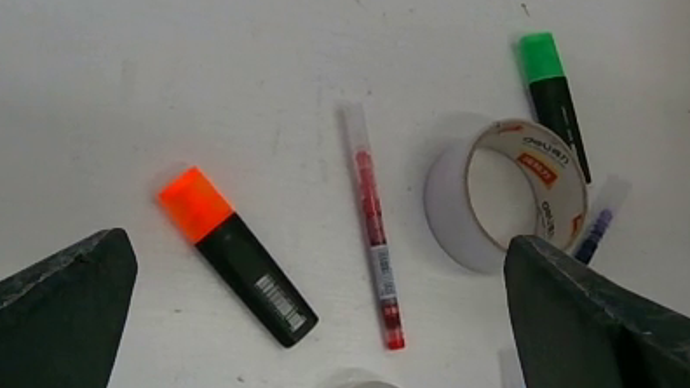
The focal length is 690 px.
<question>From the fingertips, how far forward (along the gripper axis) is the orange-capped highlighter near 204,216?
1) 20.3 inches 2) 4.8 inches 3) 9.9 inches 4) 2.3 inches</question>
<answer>2</answer>
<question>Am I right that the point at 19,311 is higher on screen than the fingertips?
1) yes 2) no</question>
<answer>2</answer>
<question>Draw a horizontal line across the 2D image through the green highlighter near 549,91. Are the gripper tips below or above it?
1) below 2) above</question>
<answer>1</answer>
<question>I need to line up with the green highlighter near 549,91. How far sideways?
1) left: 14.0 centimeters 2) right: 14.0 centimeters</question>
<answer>2</answer>
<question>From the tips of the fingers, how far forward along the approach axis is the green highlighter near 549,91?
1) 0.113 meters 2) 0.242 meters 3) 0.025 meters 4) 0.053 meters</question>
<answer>2</answer>
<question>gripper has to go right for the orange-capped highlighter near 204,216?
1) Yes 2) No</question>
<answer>2</answer>
